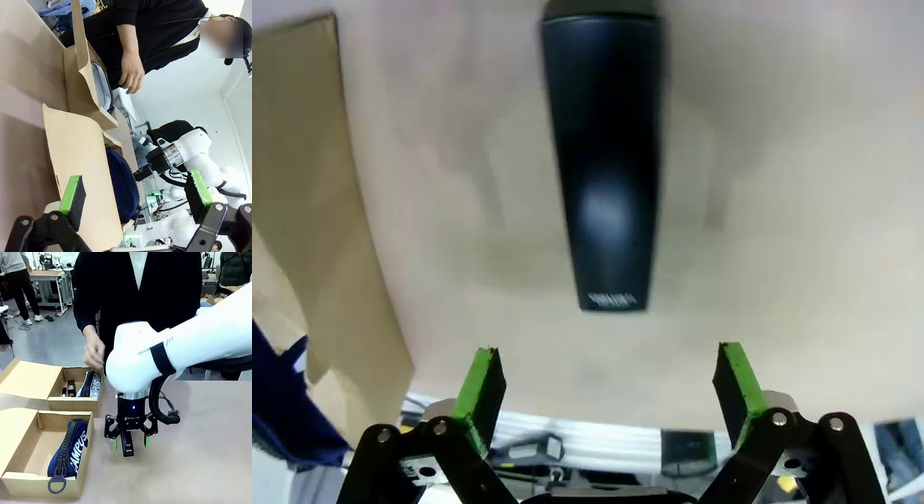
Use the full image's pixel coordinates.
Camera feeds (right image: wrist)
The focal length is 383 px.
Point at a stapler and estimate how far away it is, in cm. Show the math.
Pixel: (605, 190)
Edge pixels: (555, 156), (659, 156)
Apparent size = 659 - 555 = 104 px
Physical size ~ 2.6 cm
Depth = focal length * physical size / apparent size = 383 * 2.6 / 104 = 9.6 cm
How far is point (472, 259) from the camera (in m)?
0.178
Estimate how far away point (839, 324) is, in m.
0.191
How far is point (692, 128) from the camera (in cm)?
13.0
